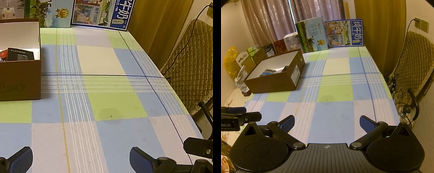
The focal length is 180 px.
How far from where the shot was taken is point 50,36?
2.131ft

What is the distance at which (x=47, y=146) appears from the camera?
316 mm

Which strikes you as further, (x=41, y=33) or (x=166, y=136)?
(x=41, y=33)

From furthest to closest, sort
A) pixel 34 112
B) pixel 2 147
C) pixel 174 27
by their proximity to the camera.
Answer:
pixel 174 27
pixel 34 112
pixel 2 147

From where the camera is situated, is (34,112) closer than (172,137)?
Yes

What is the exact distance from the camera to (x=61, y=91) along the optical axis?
445 mm

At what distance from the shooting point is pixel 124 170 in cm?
31.9

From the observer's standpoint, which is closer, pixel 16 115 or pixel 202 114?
pixel 16 115

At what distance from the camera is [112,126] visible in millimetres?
400

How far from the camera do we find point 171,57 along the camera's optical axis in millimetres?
1087

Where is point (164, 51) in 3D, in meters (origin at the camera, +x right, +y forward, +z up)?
(0.414, 1.181, 0.248)

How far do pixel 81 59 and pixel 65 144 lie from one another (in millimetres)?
319

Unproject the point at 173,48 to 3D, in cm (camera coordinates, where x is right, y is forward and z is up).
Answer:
(47.6, 116.5, 27.2)

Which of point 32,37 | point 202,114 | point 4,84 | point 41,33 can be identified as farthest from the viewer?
point 202,114

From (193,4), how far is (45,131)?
1.114 metres

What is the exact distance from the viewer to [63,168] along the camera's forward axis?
29.1 cm

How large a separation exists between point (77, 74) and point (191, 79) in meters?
0.723

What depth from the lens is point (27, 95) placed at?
38.4 cm

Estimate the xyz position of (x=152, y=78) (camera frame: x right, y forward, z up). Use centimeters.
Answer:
(15.9, 59.8, 2.9)

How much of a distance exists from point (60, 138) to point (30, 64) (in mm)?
163

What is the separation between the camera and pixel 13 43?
51.3 cm

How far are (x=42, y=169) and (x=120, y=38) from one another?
2.121 ft

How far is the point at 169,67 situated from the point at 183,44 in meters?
0.181
